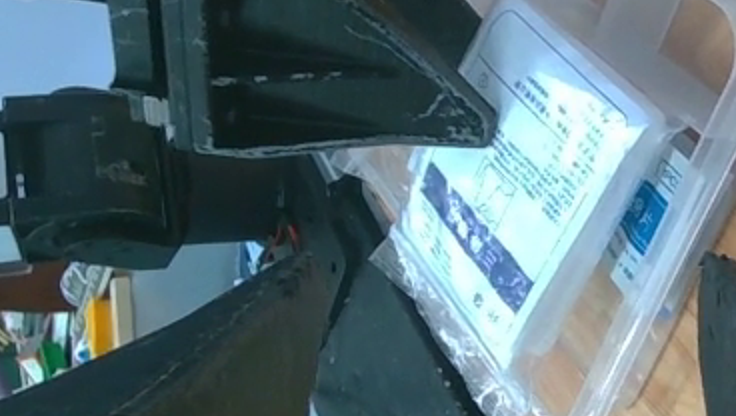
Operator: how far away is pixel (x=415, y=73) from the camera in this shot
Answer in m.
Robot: 0.239 meters
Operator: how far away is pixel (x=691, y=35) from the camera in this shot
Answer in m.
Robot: 0.247 meters
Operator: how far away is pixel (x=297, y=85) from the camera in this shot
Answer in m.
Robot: 0.243 meters
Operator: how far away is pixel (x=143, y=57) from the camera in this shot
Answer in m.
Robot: 0.235 meters
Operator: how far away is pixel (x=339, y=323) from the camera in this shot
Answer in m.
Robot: 0.475 meters
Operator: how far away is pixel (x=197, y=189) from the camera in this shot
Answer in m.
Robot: 0.489 meters
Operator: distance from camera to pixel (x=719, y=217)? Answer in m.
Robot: 0.232 meters
